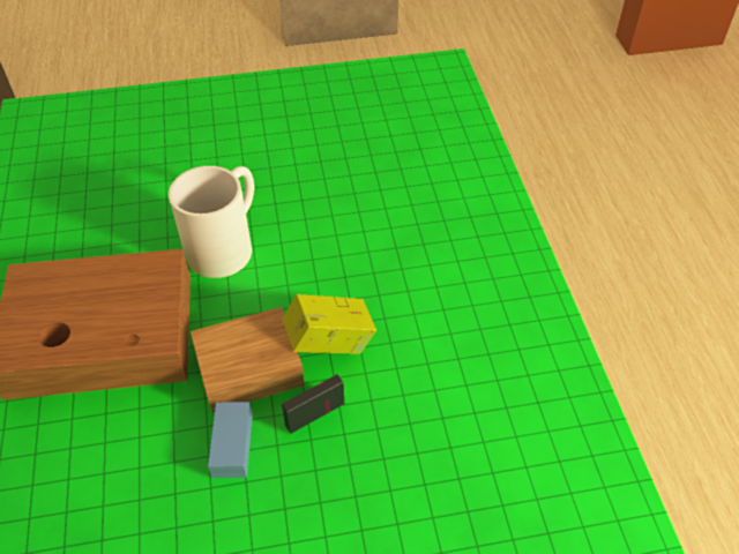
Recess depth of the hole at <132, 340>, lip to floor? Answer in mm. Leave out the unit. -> 3
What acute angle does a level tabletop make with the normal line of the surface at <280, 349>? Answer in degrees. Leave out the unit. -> 90
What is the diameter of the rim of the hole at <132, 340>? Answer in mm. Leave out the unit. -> 14
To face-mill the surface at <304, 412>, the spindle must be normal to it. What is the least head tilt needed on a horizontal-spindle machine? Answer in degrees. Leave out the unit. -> 0
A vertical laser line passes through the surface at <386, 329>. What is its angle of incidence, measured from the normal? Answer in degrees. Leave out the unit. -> 0
